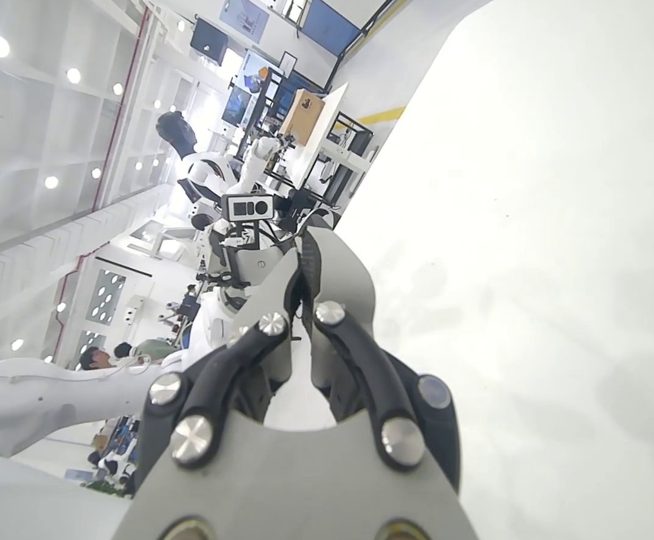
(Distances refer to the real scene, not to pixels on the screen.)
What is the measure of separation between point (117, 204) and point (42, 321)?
2268 mm

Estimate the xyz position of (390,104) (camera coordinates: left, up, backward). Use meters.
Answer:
(-0.574, 1.492, -2.301)

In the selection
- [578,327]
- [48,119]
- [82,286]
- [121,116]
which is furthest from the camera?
[82,286]

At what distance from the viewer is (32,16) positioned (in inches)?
96.08

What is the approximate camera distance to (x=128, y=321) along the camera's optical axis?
5.21 meters

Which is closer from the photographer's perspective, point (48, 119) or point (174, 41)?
point (48, 119)

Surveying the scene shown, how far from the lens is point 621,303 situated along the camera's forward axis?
17.9 centimetres

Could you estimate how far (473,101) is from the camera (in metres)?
0.36

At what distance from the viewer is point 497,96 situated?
32.2cm

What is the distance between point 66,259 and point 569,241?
588.5cm

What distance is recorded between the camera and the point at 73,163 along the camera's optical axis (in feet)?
12.45

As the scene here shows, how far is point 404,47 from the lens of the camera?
241.6 centimetres

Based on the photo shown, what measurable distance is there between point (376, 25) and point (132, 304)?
6.20 metres

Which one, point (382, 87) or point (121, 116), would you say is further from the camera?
point (121, 116)

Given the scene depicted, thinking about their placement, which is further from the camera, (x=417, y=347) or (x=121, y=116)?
(x=121, y=116)

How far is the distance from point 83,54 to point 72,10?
486 mm

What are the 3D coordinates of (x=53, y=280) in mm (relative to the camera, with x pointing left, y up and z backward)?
(4215, -138, -4146)

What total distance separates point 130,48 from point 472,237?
566.5cm

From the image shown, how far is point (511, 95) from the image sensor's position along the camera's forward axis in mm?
305

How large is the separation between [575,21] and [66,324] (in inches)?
274.02

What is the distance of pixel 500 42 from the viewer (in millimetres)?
348

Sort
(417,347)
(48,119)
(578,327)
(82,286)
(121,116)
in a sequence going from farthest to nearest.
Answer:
1. (82,286)
2. (121,116)
3. (48,119)
4. (417,347)
5. (578,327)

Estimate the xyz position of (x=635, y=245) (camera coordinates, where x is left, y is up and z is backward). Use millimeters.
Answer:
(-203, 17, -180)
